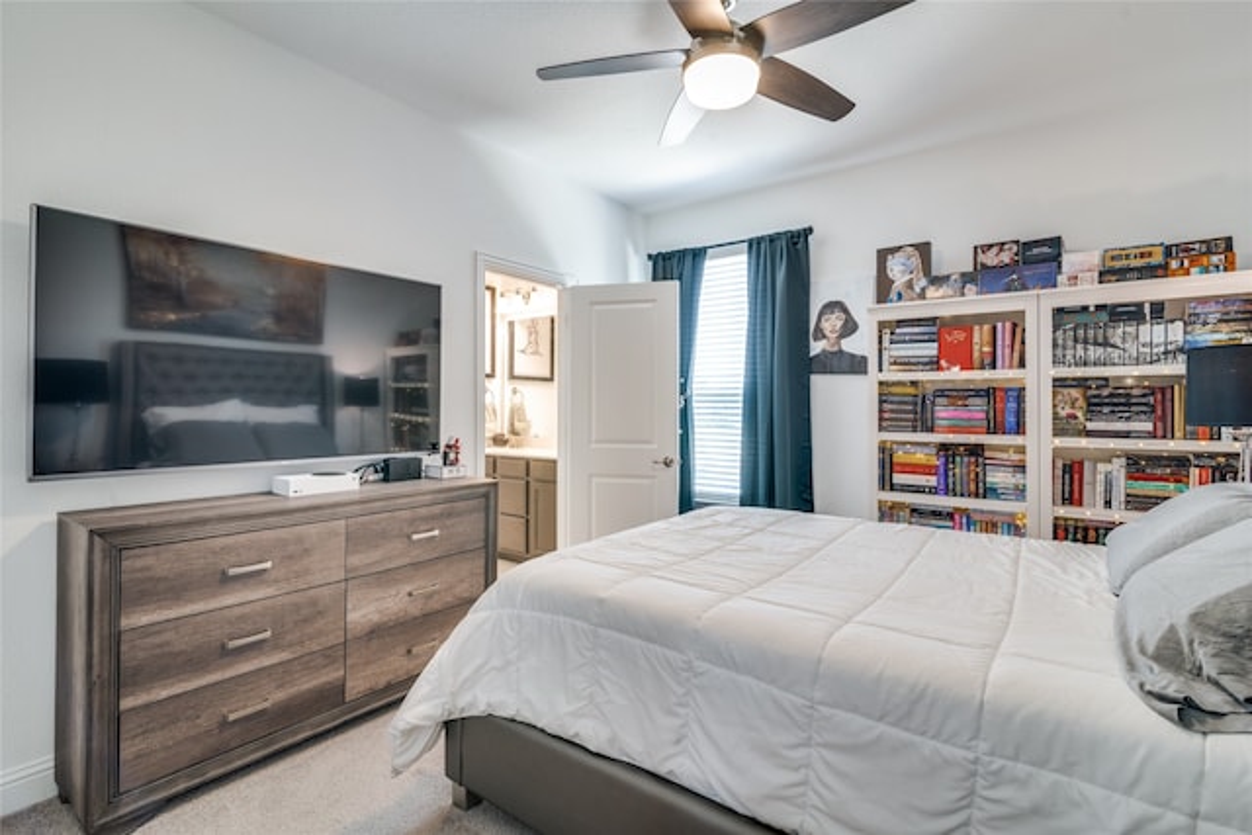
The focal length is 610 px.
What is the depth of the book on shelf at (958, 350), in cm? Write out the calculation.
Edges: (956, 324), (956, 370)
True span ≈ 24.4 cm
Span in the image = 370 - 324 = 46 px
Distance = focal length · true span / span in the image = 610 · 24.4 / 46 = 323.6 cm
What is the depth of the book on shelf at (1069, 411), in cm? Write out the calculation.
Edges: (1069, 385), (1069, 437)
True span ≈ 25.2 cm
Span in the image = 437 - 385 = 52 px
Distance = focal length · true span / span in the image = 610 · 25.2 / 52 = 295.6 cm
